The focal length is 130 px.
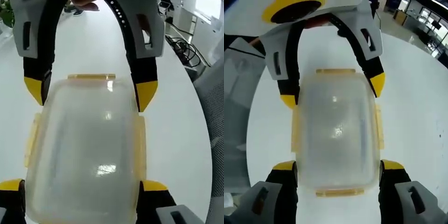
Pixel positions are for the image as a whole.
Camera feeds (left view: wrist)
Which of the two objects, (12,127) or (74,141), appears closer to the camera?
(74,141)

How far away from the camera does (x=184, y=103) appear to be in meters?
0.228

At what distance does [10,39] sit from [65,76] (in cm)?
63.9

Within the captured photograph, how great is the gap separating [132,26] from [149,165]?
0.559 feet

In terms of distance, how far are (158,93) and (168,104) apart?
2.9cm

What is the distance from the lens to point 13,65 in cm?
29.9

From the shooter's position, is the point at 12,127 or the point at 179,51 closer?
the point at 12,127

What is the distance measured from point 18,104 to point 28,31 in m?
0.203

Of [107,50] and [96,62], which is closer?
[96,62]

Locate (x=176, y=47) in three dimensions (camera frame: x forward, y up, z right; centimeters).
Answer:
(53.4, 34.0, 35.7)

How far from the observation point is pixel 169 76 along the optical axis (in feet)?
0.873

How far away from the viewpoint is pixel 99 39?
34.8 centimetres

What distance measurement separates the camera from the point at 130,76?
256 millimetres

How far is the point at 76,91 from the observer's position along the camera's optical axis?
177 millimetres

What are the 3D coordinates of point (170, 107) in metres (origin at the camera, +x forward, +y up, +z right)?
(0.221, 0.010, 0.113)

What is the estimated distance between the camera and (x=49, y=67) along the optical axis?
106 millimetres

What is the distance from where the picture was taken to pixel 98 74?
256mm
